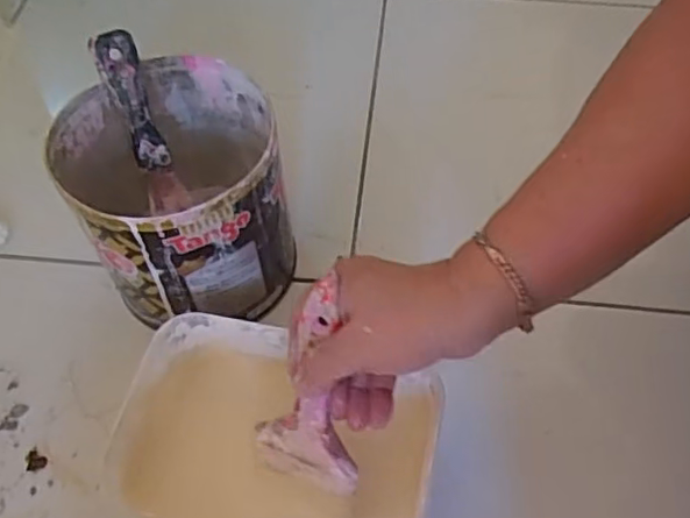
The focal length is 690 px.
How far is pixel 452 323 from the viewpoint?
351 mm

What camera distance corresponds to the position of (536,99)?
0.700 meters

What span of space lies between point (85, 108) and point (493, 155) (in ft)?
1.255

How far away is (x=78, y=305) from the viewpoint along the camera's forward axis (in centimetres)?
57.1

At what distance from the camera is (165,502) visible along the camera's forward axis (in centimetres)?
44.1

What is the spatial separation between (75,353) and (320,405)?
23.9 cm

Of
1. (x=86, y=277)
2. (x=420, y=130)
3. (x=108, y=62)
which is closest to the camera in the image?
(x=108, y=62)

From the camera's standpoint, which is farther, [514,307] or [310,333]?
[310,333]

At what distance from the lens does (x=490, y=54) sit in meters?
0.728

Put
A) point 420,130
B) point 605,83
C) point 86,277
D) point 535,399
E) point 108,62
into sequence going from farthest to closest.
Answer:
1. point 420,130
2. point 86,277
3. point 535,399
4. point 108,62
5. point 605,83

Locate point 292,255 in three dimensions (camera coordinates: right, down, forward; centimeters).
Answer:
(-4.3, -0.3, 57.1)

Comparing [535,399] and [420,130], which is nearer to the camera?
[535,399]

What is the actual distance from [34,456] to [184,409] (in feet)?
0.405

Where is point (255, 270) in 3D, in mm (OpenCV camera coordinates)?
(-65, 9, 509)

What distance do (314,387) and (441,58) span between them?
0.452 m

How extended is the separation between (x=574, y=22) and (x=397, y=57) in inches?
7.87

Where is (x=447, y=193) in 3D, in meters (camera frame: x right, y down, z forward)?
(0.102, -0.065, 0.687)

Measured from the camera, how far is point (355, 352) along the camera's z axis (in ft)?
1.187

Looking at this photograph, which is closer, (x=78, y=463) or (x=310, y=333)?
(x=310, y=333)

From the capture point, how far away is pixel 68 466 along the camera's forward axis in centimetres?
49.8

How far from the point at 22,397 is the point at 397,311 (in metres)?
0.331

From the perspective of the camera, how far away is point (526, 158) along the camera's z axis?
0.687m

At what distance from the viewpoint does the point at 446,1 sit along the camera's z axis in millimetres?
767
